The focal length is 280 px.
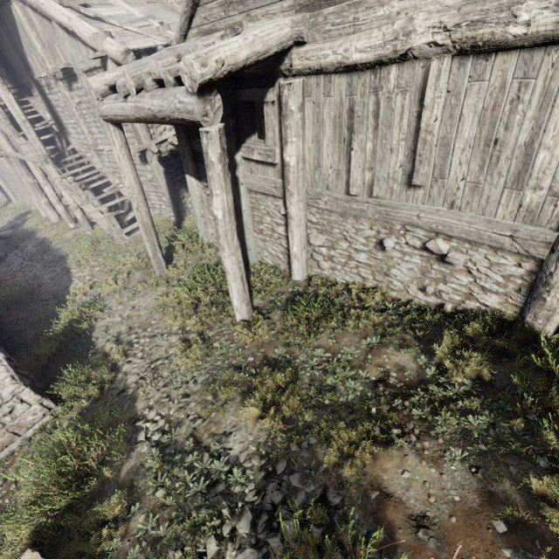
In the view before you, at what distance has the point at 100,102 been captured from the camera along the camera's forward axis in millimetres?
6801

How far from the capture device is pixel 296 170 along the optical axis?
6.05 metres

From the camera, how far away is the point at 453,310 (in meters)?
5.31

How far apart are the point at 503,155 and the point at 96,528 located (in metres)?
7.60

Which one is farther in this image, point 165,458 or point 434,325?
point 434,325

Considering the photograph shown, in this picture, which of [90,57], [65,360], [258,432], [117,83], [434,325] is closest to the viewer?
[258,432]

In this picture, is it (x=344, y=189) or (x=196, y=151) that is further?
(x=196, y=151)

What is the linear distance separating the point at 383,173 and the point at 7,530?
8.31 metres

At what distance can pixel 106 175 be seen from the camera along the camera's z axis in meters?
14.3

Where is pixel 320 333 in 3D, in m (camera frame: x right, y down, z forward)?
(0.87, 1.13, 5.89)

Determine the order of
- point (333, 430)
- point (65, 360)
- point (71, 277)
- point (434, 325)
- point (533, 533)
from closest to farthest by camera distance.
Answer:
point (533, 533), point (333, 430), point (434, 325), point (65, 360), point (71, 277)

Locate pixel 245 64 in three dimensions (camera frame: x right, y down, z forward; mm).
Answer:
(-542, -3472, 4508)

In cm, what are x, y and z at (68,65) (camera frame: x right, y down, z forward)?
(-809, -822, 1072)

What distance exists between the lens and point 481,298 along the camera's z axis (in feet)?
15.9

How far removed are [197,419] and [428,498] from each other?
12.3 ft

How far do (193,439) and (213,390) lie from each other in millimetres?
911

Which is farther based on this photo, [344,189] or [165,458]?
[344,189]

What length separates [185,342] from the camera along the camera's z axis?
23.2 ft

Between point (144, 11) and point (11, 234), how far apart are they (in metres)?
14.1

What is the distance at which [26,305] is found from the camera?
1092 centimetres

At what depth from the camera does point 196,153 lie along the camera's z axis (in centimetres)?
889

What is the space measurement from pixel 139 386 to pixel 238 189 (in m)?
5.49

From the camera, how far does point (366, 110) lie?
470cm
